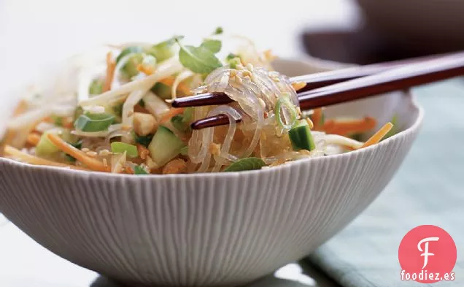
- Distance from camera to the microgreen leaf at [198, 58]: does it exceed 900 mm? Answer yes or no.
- no
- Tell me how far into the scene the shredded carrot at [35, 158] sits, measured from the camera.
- 405 mm
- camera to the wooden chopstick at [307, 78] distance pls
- 415 mm
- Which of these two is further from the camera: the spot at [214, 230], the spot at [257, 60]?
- the spot at [257, 60]
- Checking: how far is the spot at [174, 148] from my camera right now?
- 384 mm
